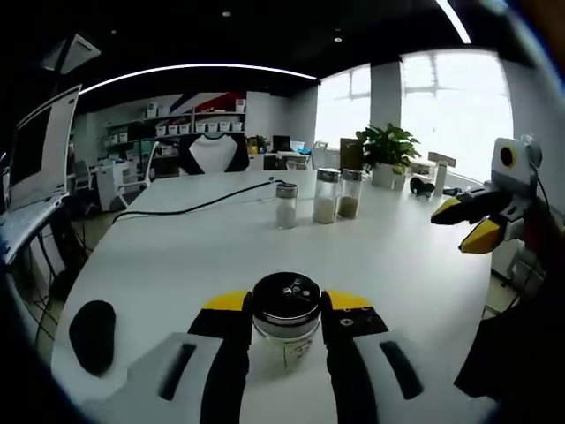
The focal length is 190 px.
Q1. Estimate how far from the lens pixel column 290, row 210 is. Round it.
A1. 39 cm or so.

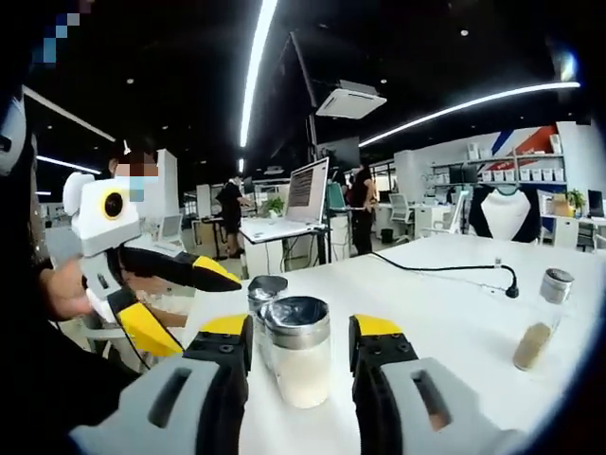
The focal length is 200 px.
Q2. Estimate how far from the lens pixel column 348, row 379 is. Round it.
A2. 18 cm or so.

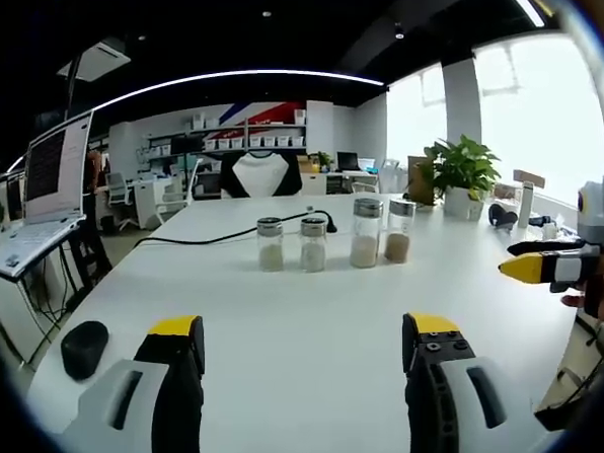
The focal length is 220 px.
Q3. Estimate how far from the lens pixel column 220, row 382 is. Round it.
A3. 16 cm or so.

